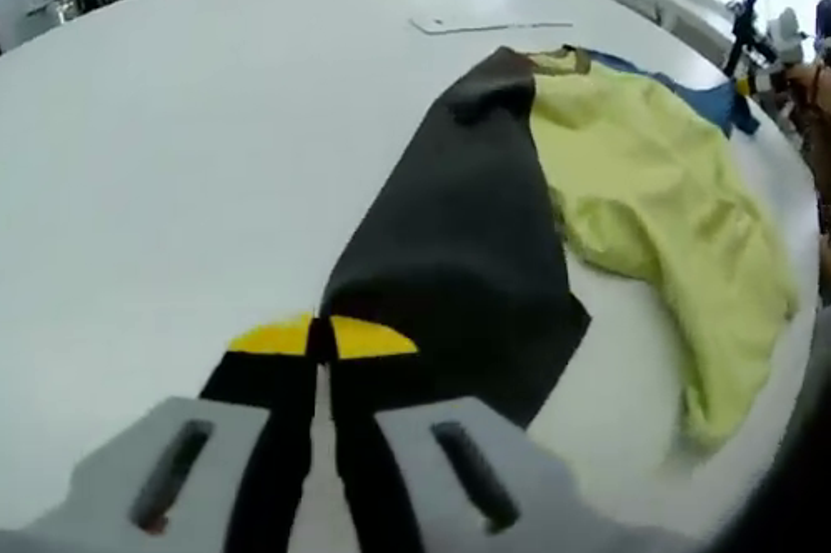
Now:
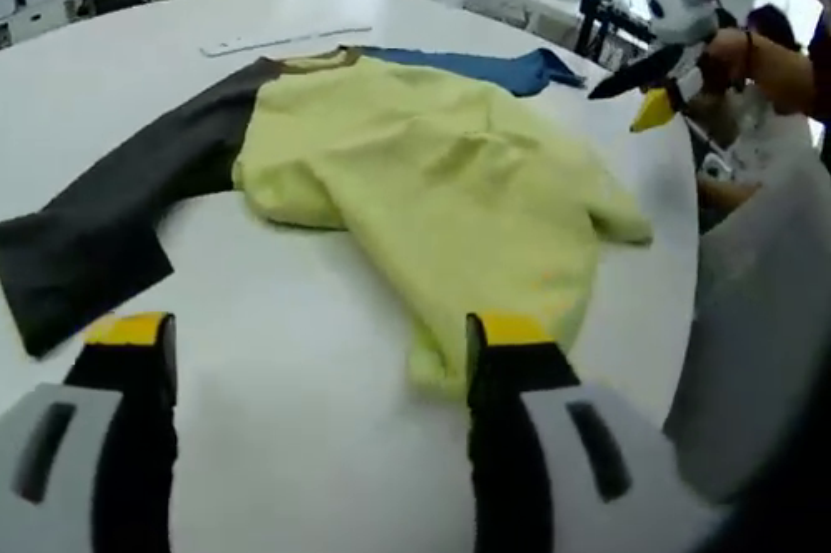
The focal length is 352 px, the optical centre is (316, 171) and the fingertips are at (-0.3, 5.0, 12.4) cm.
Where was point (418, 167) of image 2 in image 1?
[688, 220]
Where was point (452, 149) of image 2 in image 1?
[713, 208]
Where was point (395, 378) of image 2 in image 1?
[677, 432]
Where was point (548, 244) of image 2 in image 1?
[753, 314]
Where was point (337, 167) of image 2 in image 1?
[648, 214]
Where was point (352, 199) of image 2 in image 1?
[671, 257]
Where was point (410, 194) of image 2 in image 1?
[690, 252]
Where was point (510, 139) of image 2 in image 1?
[741, 201]
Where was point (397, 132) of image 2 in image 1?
[679, 178]
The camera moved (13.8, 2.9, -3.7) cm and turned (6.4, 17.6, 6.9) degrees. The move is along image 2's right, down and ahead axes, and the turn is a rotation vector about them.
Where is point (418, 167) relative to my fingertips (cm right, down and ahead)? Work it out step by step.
In image 1: (688, 220)
Lens distortion: too large to triangulate
Depth ≈ 23.2 cm
Right of the camera ≈ 6.9 cm
Down from the camera ≈ -0.3 cm
From the fingertips = (right, down, depth) - fingertips = (6.9, -0.3, 23.2) - (-0.3, 5.0, 12.4) = (7.2, -5.3, 10.8) cm
Is that point where the fingertips would close? no
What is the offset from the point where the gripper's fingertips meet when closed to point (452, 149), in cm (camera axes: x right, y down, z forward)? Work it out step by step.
In image 1: (713, 208)
Lens distortion: too large to triangulate
Depth ≈ 23.0 cm
Right of the camera ≈ 9.3 cm
Down from the camera ≈ -1.6 cm
From the fingertips = (right, down, depth) - fingertips = (9.3, -1.6, 23.0) - (-0.3, 5.0, 12.4) = (9.6, -6.6, 10.6) cm
Is that point where the fingertips would close? no
